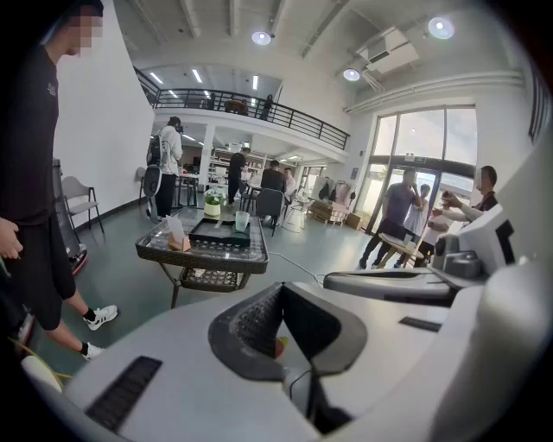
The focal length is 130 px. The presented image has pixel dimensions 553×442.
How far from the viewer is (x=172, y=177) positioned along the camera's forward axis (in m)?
1.605

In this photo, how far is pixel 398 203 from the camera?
1666mm

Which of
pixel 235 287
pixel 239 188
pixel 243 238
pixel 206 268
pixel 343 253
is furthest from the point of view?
pixel 239 188

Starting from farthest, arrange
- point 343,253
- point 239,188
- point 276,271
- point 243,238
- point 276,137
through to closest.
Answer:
point 276,137 > point 239,188 > point 343,253 > point 276,271 > point 243,238

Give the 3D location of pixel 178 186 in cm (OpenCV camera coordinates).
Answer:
(-227.5, -77.7, 252.1)

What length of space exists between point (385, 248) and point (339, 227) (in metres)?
2.159

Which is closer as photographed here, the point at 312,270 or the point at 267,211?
the point at 312,270

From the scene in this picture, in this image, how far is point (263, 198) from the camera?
193.7 centimetres

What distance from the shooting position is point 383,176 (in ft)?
11.999

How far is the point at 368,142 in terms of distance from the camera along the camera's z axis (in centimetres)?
384.7

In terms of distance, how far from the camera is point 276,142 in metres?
4.536

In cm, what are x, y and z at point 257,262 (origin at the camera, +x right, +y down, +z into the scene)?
(-9.0, 18.3, 54.7)

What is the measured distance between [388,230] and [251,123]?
471.1cm

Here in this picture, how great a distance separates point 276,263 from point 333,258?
102.8 cm

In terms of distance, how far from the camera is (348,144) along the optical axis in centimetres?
467.2

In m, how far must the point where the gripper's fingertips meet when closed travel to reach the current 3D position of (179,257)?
0.542

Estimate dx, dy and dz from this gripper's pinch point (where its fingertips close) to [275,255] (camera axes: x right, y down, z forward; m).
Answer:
(-0.044, 0.430, 1.637)

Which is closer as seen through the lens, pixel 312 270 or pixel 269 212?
pixel 312 270

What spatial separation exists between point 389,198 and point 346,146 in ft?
13.815

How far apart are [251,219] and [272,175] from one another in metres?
1.324

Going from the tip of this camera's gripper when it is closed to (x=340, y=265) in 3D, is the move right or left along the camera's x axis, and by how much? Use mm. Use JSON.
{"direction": "right", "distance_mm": 960}

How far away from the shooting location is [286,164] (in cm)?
579.6

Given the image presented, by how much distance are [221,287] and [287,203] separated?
2.487 meters

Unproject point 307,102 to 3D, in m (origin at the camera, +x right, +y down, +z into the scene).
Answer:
(1.116, -4.521, 3.895)

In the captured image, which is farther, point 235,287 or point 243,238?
point 235,287

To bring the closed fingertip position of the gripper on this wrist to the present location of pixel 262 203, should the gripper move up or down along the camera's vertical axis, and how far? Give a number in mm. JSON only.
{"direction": "up", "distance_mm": 322}

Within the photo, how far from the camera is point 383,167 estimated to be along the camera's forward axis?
3.659 metres
